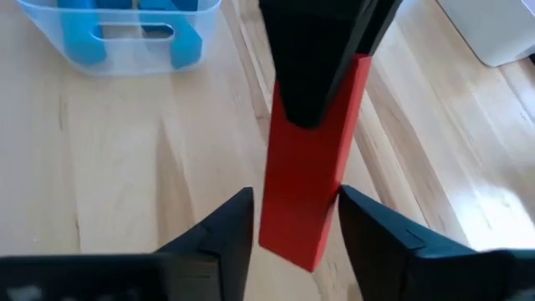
The fingertips will meet the red bar block after a gripper-frame move of 0cm right, 2cm up and 1cm back.
Measured against the claw, the smooth white plastic bin at column 132, row 54 lies left.
In this camera frame, the fingers aim at the smooth white plastic bin at column 132, row 54 once they move up.
To be level with the smooth white plastic bin at column 132, row 54, the gripper must still advance 16cm.
